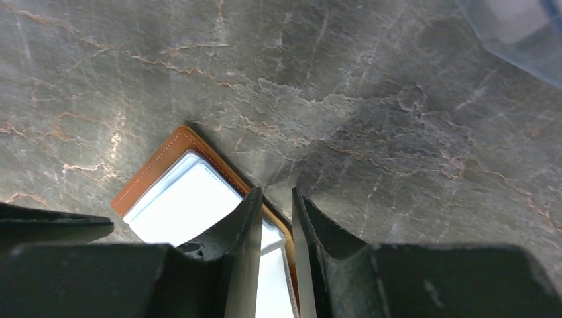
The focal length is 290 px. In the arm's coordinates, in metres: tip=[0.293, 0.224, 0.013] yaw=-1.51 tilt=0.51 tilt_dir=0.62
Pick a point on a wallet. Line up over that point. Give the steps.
Wallet: at (186, 172)
Spot straight below the gripper: (280, 187)
Offset right in the image ≈ -0.054 m
Offset up in the image ≈ 0.004 m
Image right, in the arm's axes = (cos(yaw), sin(yaw)) = (cos(-1.51), sin(-1.51)) = (0.061, -0.998)
Image up, in the arm's axes = (-sin(yaw), cos(yaw)) = (0.998, 0.061)
Move = offset right · image right + offset up · image up = -0.054 · (0.061, -0.998) + 0.004 · (0.998, 0.061) = (0.001, 0.054) m
New position = tip + move = (0.293, 0.224) + (0.001, 0.054) = (0.294, 0.278) m
Distance to move = √(0.001² + 0.054²) = 0.054 m
Lined up to begin with (within 0.02 m)? 0.054 ≥ 0.02, so no
